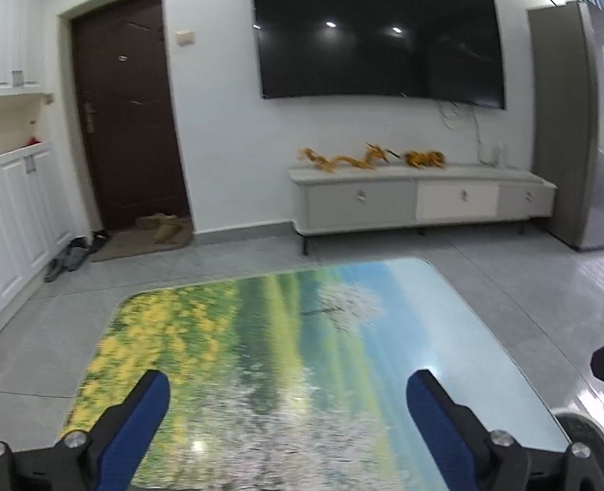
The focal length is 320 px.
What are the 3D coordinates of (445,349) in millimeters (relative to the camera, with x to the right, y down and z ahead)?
(187, 129, 366)

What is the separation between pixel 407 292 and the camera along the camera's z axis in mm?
490

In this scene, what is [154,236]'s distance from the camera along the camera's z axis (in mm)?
2152

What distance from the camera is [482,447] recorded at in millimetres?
60

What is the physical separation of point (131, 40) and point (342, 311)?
2.56m

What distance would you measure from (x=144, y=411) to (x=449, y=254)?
69.24 inches

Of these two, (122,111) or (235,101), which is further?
(122,111)

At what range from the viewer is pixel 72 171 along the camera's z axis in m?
1.92

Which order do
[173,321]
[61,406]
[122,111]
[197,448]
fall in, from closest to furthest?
[197,448] < [173,321] < [61,406] < [122,111]

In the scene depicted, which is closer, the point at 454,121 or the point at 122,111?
the point at 454,121

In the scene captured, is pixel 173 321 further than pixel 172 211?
No

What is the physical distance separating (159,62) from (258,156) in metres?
1.21

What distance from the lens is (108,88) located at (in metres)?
1.93

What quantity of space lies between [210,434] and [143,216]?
7.877 feet

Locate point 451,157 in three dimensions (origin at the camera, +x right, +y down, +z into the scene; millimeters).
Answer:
(966, -592, 1856)

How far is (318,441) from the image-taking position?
266 mm

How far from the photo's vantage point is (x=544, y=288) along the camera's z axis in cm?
125.3

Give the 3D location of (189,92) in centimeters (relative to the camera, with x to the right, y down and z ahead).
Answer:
(-60.5, -86.7, 154.9)

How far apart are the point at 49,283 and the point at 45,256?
0.21 metres

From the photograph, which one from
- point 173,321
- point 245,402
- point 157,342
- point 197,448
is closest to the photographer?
point 197,448

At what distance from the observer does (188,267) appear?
1679 mm

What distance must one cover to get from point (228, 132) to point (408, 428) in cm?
169.7

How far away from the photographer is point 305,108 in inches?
65.00
